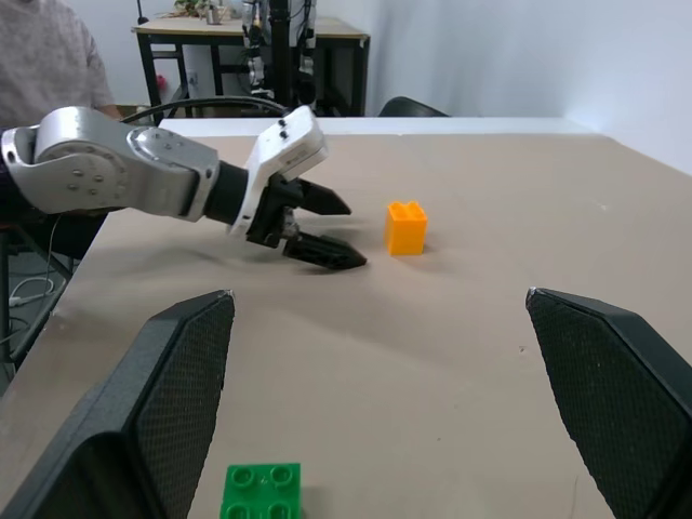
- What's the depth to pixel x=27, y=102?
- Around 974 mm
- Determine the distance from pixel x=221, y=194 to pixel x=614, y=330.
- Around 296 mm
- Is pixel x=614, y=330 nearer than 30 mm to the camera or not? Answer yes or no.
- No
